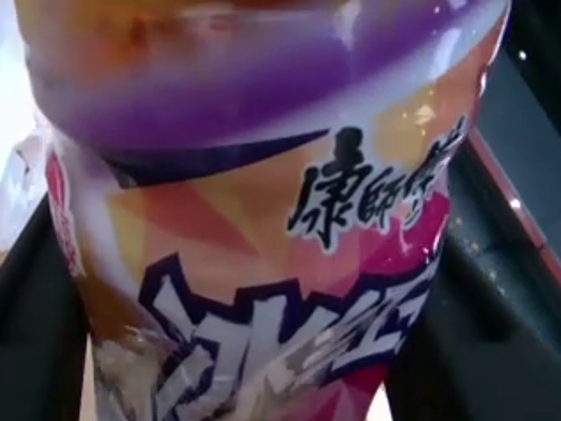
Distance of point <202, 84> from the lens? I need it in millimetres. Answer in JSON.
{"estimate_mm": 59}
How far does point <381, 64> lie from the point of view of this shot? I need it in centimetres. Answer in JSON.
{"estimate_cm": 6.2}
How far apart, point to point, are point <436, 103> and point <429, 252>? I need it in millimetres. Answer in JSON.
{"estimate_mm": 23}
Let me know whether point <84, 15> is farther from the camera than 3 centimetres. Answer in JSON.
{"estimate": true}
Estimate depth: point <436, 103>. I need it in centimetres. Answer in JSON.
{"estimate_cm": 6.9}
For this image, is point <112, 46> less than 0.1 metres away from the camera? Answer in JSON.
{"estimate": true}
